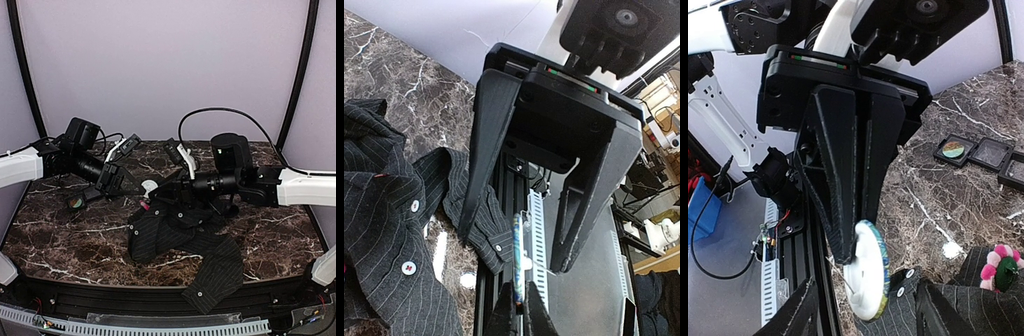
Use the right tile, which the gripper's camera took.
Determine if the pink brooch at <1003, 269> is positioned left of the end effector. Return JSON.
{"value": false}

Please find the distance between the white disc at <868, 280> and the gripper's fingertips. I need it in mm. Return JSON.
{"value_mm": 12}

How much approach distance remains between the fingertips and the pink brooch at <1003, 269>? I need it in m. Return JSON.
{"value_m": 0.073}

